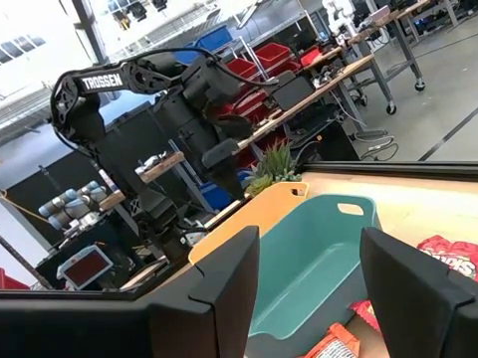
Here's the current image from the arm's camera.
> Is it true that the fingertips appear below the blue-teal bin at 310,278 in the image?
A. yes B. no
B.
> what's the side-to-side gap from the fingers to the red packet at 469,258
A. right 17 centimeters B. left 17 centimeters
A.
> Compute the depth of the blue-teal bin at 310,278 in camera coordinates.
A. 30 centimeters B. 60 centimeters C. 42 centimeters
C.
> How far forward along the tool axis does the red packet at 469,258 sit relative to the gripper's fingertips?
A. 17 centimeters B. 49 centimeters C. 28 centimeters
A.
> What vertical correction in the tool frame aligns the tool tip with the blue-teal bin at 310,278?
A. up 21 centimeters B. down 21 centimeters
B.
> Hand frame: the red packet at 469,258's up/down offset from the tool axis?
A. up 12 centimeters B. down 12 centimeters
B.
